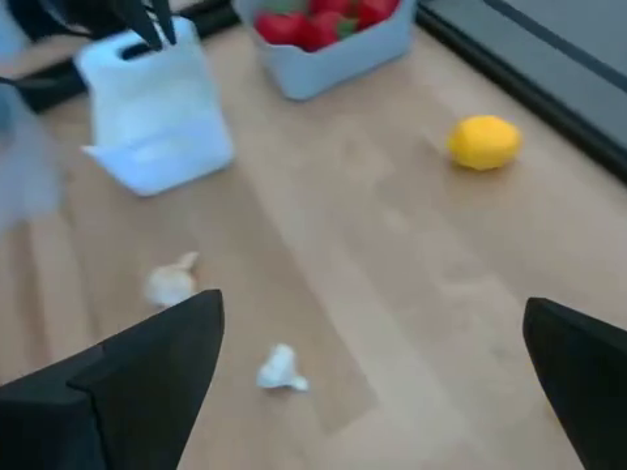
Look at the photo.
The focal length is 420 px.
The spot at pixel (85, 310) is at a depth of 416 mm.
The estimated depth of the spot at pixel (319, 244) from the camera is 406 mm.
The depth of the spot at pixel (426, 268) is 371 mm.
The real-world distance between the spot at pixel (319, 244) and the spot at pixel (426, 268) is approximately 103 mm.
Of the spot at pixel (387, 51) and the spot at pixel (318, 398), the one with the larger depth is the spot at pixel (387, 51).
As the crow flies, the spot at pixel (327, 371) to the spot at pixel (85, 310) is 243 mm.
